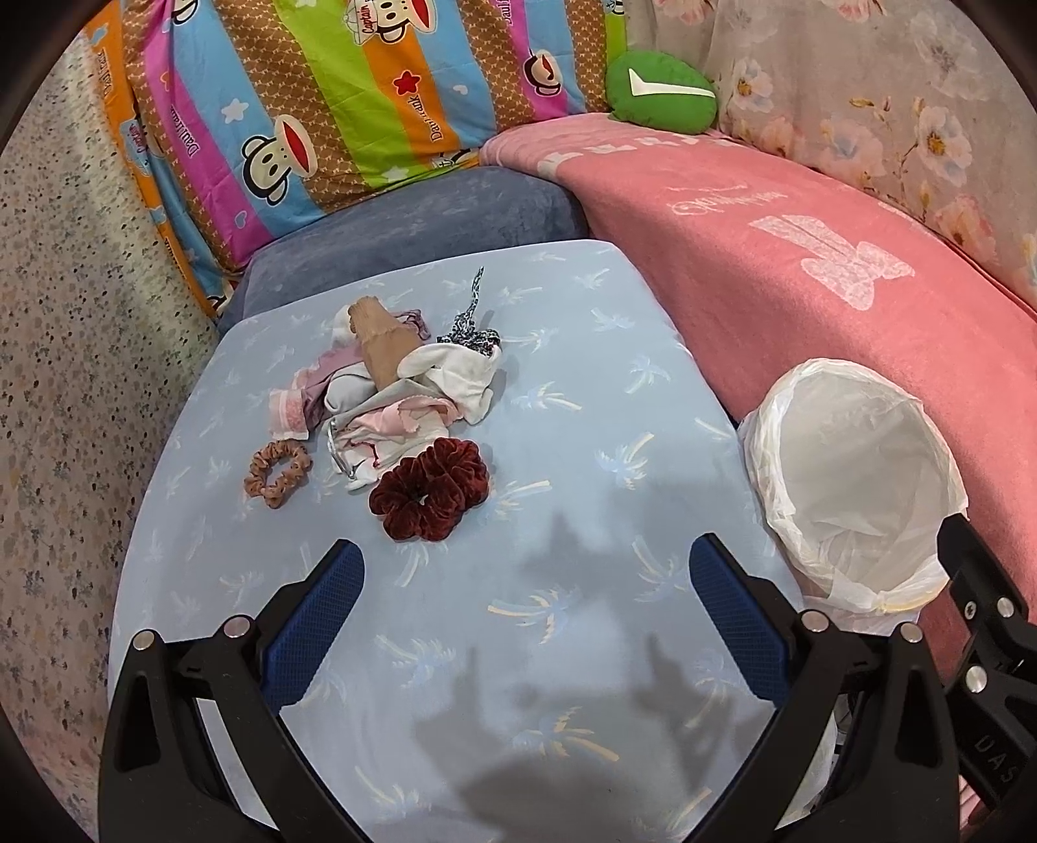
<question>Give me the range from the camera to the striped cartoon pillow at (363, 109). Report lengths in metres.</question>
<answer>about 0.652 m</answer>
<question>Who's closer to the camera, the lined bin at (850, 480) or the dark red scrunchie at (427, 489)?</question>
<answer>the dark red scrunchie</answer>
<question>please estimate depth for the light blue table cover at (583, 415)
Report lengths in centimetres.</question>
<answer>about 32.3 cm</answer>
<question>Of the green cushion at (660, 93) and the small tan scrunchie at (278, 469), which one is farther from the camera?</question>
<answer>the green cushion</answer>
